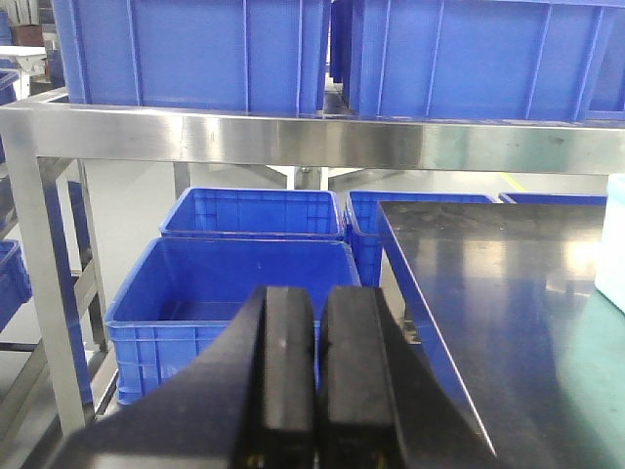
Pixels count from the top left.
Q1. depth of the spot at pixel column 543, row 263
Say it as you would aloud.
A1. Forty-eight centimetres

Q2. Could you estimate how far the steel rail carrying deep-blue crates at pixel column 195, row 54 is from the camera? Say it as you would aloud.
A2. Fifty-nine centimetres

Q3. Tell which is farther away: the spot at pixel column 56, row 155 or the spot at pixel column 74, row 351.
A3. The spot at pixel column 74, row 351

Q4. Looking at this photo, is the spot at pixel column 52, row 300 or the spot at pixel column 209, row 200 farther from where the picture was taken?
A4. The spot at pixel column 209, row 200

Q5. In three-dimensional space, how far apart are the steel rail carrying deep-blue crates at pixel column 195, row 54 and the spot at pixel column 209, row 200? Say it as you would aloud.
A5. Seventy-nine centimetres

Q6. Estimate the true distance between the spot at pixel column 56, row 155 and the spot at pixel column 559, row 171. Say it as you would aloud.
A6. Sixty-one centimetres

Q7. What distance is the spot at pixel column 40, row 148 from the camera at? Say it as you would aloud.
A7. Fifty-seven centimetres

